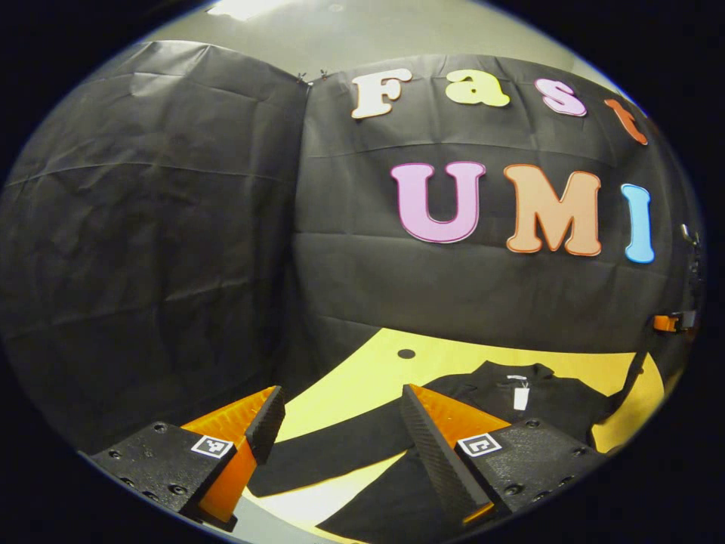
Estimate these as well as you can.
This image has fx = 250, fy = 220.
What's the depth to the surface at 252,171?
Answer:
Roughly 69.3 centimeters.
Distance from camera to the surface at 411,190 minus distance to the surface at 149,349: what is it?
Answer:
Roughly 37.2 centimeters.
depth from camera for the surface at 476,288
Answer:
Roughly 67.5 centimeters.
